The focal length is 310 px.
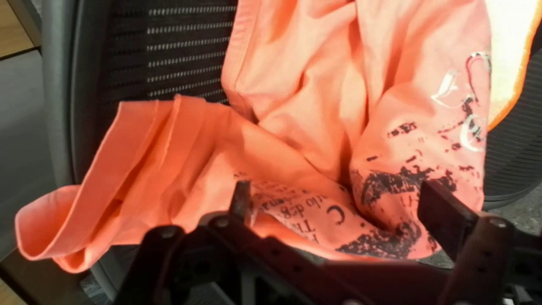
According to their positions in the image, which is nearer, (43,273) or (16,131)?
(16,131)

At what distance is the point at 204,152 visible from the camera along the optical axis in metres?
0.207

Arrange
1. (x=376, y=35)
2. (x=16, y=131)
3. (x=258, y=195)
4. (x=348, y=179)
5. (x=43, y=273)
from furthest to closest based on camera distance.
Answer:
(x=43, y=273)
(x=16, y=131)
(x=348, y=179)
(x=376, y=35)
(x=258, y=195)

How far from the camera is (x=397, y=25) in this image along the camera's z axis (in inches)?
7.33

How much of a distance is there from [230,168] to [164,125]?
0.048 meters

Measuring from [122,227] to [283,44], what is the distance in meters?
0.146

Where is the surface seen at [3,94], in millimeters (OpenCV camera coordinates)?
(-1023, -224, 1184)

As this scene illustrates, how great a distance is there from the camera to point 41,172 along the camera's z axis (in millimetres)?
1306

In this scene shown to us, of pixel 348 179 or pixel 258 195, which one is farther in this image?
pixel 348 179

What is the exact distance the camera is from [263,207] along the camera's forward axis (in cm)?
15.8

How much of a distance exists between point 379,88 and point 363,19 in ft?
0.142

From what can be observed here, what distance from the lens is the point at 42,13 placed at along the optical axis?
13.8 cm

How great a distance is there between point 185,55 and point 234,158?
0.070 metres

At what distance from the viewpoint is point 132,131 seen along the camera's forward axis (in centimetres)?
17.0

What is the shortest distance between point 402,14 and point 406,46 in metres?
0.019

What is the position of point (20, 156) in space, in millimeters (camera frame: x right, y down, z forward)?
(-996, 13, 1233)

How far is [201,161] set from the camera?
206mm

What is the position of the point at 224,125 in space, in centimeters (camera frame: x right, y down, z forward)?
(-3.3, -1.9, 21.6)

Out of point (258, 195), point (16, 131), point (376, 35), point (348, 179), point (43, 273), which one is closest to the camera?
point (258, 195)

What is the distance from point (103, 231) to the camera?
18.0 cm

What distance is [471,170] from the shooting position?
0.177 metres

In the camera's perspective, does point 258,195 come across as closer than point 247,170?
Yes

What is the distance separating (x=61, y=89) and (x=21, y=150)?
4.613ft
